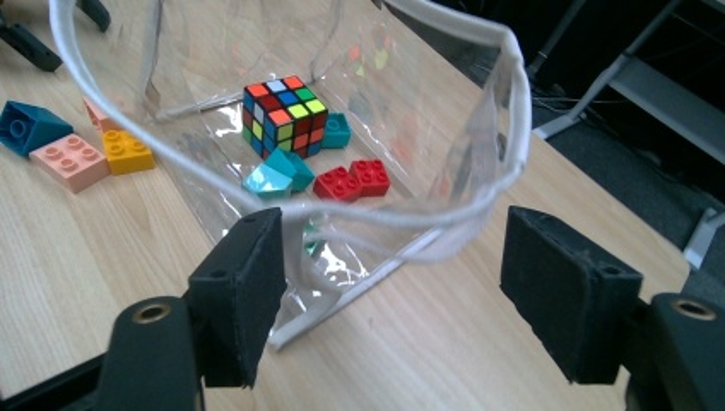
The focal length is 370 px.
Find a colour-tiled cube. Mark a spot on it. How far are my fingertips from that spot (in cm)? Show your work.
Where the fingertips would meet: pixel (391, 227), depth ≈ 11.2 cm
Colour-tiled cube: pixel (286, 112), depth ≈ 32.0 cm
Forward = object depth − fingertip depth = 32.0 − 11.2 = 20.8 cm
Right of the fingertips ≈ -7.4 cm
Down from the fingertips ≈ -8.7 cm
Straight-line distance = √(forward² + right² + down²) = √(20.8² + (-7.4)² + (-8.7)²) = 23.7 cm
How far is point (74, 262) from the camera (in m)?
0.256
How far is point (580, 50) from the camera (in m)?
1.868
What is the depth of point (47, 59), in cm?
33.3
